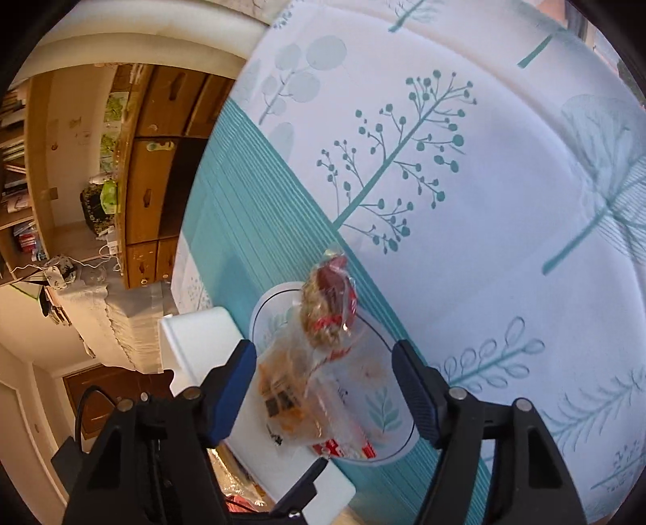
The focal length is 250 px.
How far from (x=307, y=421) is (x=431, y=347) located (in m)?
0.11

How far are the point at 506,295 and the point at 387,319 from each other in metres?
0.08

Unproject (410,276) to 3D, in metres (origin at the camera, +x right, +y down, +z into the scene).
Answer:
(0.050, -0.001, 0.136)

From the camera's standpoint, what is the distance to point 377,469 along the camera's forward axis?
7.38 inches

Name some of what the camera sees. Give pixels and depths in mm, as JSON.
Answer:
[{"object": "tablecloth", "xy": [444, 161], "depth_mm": 108}, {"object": "white tray", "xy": [194, 347], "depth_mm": 226}, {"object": "small packet", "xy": [327, 311], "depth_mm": 138}]

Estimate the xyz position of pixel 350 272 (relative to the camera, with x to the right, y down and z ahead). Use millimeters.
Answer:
(17, -4, 163)

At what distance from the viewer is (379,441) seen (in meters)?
0.18

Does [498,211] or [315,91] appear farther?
[315,91]

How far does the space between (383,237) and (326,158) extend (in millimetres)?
67

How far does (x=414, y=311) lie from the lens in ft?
0.46

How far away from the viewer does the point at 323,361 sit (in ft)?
0.47

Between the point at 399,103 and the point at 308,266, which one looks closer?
the point at 399,103

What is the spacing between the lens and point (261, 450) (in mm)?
195

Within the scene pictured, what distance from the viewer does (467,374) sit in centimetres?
12.2

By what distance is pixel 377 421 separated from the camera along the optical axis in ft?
0.57

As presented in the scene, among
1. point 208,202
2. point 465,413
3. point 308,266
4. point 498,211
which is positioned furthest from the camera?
point 208,202

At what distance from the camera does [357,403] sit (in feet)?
0.60

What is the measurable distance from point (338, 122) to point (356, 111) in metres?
0.02
